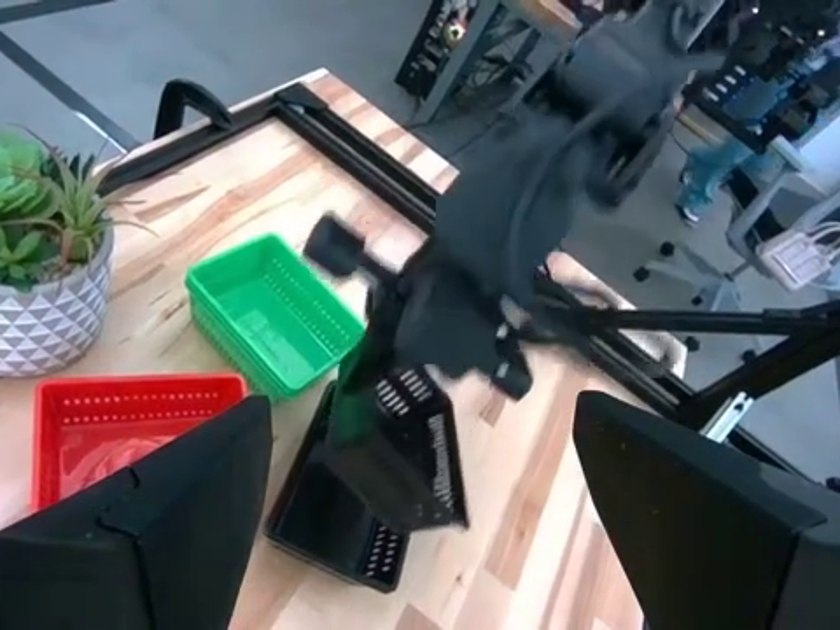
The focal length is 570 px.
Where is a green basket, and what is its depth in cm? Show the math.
Position in the image: (273, 321)
Opposite edges: (214, 256), (324, 371)
Size in the image = √((324 − 214)² + (371 − 256)²) = 159 px
Real size ≈ 15.8 cm
Distance from the camera = focal length × real size ÷ size in the image = 570 × 15.8 ÷ 159 = 56.6 cm
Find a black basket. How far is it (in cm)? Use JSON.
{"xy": [324, 527], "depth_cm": 48.6}
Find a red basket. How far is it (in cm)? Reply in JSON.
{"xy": [111, 417], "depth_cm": 46.0}
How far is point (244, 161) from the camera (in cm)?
74.8
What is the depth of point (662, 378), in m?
0.832
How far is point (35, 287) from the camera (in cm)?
38.5
